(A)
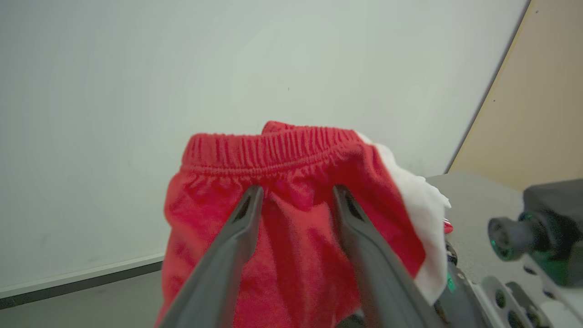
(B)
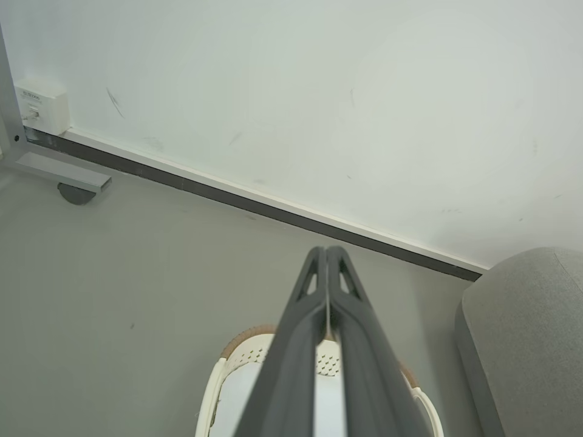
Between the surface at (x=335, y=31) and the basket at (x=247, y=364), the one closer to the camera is the basket at (x=247, y=364).
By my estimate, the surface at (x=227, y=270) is 660 millimeters from the camera.
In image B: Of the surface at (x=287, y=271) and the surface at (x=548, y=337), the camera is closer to the surface at (x=548, y=337).
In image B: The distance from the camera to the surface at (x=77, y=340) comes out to 477 millimeters.
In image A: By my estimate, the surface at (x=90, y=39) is 405 millimeters from the camera.
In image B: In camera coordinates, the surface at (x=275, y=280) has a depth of 681 millimeters.
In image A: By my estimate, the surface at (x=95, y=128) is 471 millimeters from the camera.
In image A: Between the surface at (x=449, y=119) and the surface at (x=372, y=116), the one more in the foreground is the surface at (x=372, y=116).
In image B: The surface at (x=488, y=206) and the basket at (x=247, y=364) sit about 697 millimeters from each other.
